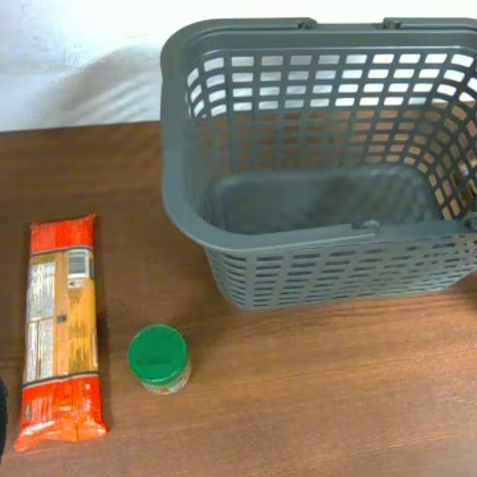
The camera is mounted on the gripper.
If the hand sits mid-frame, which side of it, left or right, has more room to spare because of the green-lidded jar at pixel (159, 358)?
right
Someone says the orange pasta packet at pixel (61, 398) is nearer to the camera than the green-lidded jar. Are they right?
yes
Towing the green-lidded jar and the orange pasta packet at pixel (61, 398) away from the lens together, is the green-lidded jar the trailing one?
no
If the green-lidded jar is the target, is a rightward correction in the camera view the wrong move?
yes
